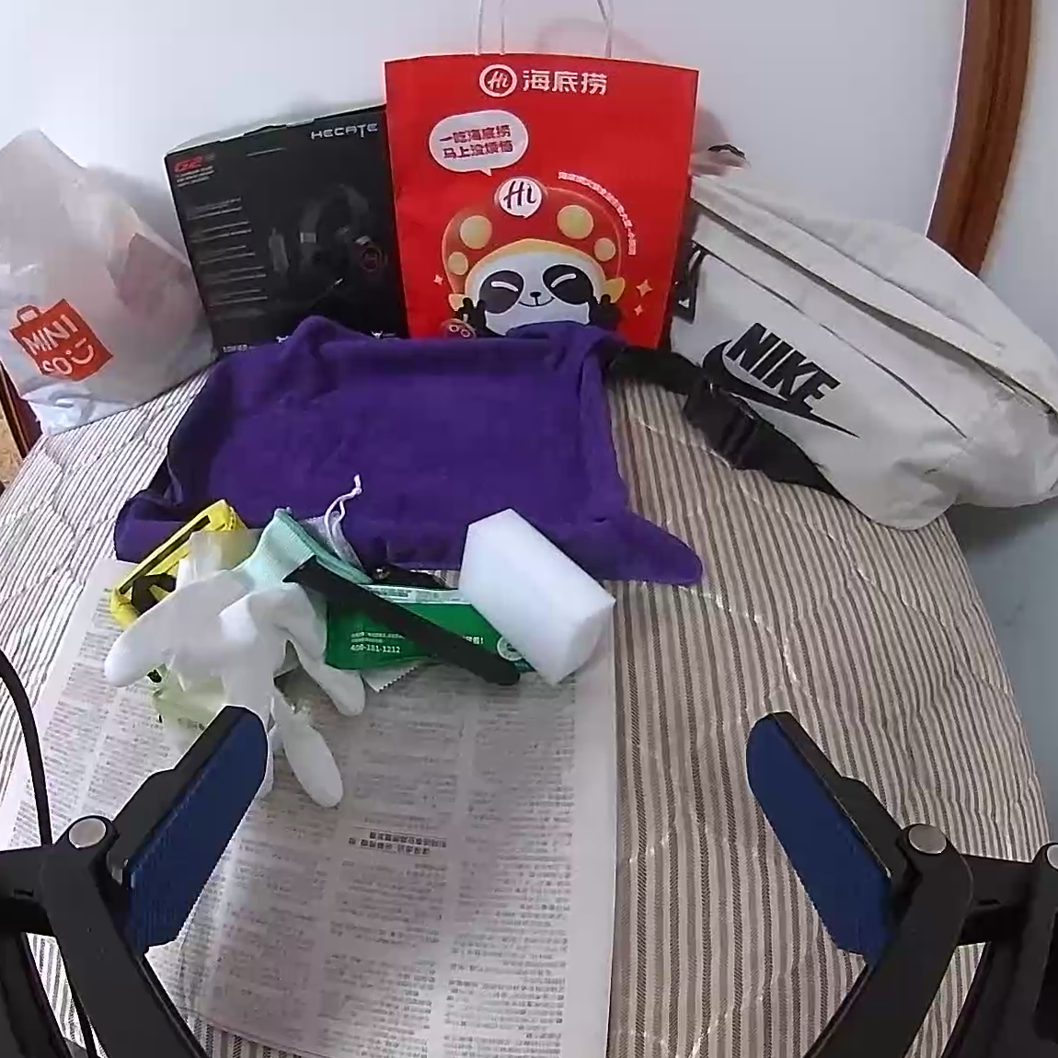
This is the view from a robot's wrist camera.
the white sponge block real-world length: 8.9 centimetres.
distant one of the green packet, the red paper bag at (539, 172): The red paper bag.
the newspaper distance from viewpoint: 21.5 centimetres.
the green packet at (360, 641) to the white Nike waist bag at (856, 334) dist: 37.5 centimetres.
